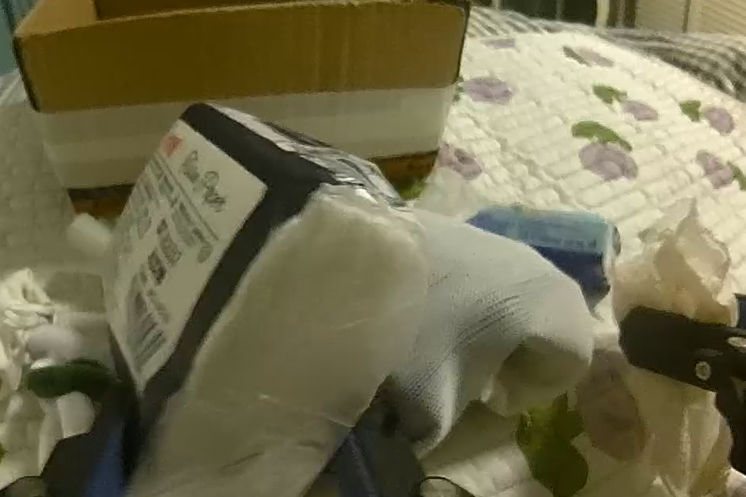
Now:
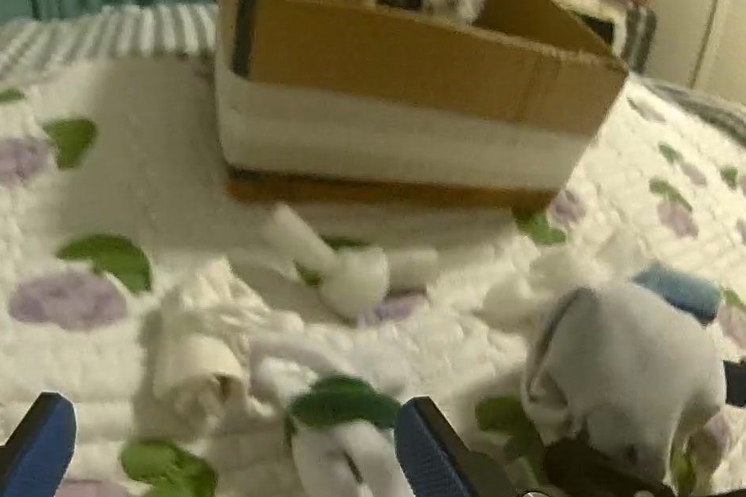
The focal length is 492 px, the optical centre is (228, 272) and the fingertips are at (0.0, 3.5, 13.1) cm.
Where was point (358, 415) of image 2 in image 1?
[73, 388]
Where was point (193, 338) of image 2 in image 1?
out of view
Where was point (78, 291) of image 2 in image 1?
out of view
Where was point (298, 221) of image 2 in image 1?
[96, 229]
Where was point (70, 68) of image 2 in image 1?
out of view
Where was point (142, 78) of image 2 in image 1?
[22, 121]
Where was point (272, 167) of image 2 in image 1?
[95, 184]
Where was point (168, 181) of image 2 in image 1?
[26, 209]
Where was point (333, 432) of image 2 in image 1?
[55, 404]
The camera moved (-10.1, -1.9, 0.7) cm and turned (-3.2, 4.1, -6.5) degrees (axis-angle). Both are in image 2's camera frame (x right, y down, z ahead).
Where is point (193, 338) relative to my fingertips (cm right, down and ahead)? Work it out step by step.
Same point in image 1: out of view, so can't triangulate
Depth: about 16.1 cm
Right of the camera = (x - centre x) * depth / focal length = (193 - 228) * 16.1 / 492 = -1.1 cm
Down from the camera = (y - centre y) * depth / focal length = (338 - 272) * 16.1 / 492 = 2.2 cm
Offset = (right, down, depth) - fingertips = (-1.1, 2.2, 16.1) - (0.0, 3.5, 13.1) = (-1.1, -1.3, 3.0) cm
Between the fingers? no
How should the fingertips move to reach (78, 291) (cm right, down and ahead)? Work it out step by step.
Same point in image 1: out of view, so can't triangulate
Depth: about 19.9 cm
Right of the camera: about -6.3 cm
Down from the camera: about 0.8 cm
Offset = (right, down, depth) - fingertips = (-6.3, 0.8, 19.9) - (0.0, 3.5, 13.1) = (-6.3, -2.7, 6.8) cm
Between the fingers? no
